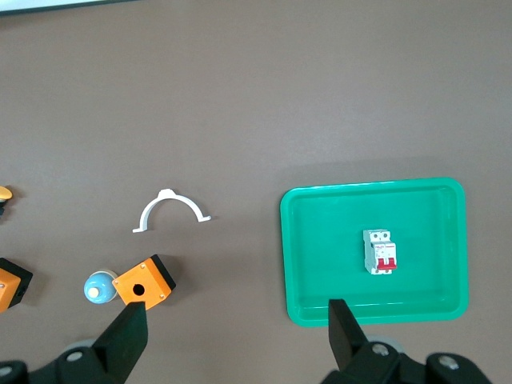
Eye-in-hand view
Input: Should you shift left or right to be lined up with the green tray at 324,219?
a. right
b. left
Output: a
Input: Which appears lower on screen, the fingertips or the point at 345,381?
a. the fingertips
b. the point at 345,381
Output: b
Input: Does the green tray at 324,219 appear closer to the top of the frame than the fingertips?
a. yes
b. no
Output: a
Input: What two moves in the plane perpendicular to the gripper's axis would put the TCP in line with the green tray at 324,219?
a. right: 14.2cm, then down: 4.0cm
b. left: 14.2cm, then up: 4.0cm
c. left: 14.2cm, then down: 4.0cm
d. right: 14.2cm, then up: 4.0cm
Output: a
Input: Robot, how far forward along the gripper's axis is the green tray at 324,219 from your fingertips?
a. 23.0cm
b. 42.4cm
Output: b
